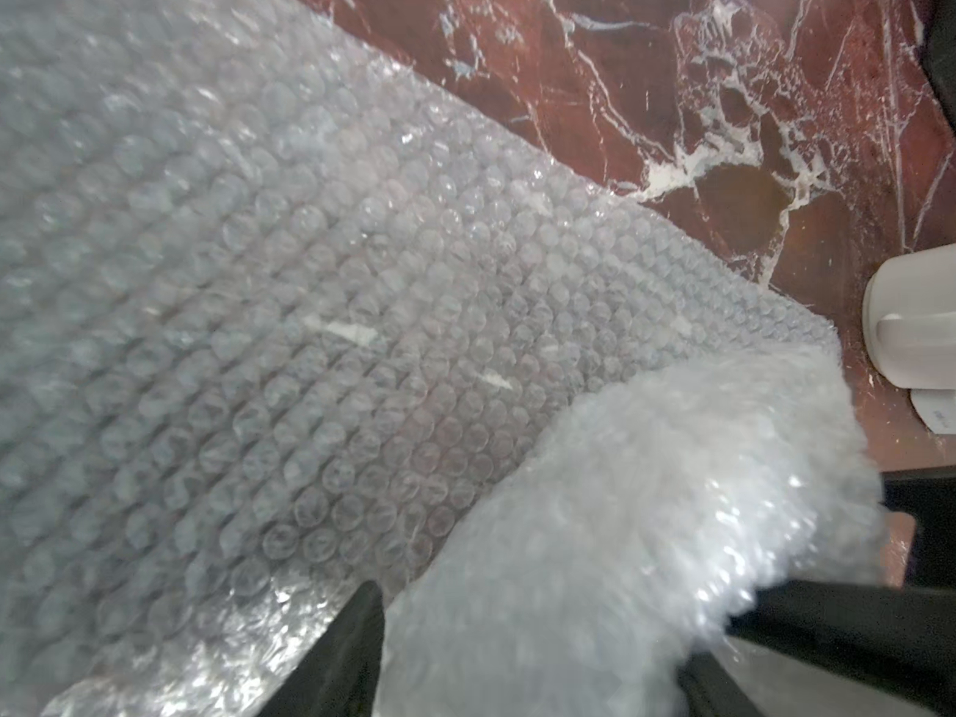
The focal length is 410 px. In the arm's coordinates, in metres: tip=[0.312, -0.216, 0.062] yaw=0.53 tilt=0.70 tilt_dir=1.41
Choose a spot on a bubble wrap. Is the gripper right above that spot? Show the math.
Bubble wrap: pixel (274, 298)
Going straight down, the gripper lands at: (434, 532)
Gap right in the image ≈ -0.048 m
Gap up in the image ≈ 0.069 m
Image right, in the arm's axes = (cos(yaw), sin(yaw)) = (cos(0.53), sin(0.53)) = (0.863, 0.506)
Image up, in the arm's axes = (-sin(yaw), cos(yaw)) = (-0.506, 0.863)
Move = gap right * image right + gap up * image up = -0.048 * (0.863, 0.506) + 0.069 * (-0.506, 0.863) = (-0.076, 0.035) m
Target = tip + move = (0.312, -0.216) + (-0.076, 0.035) = (0.236, -0.181) m
Length of the move = sqrt((-0.076)^2 + 0.035^2) = 0.084 m
Lined up (within 0.02 m)? 0.084 >= 0.02, so no
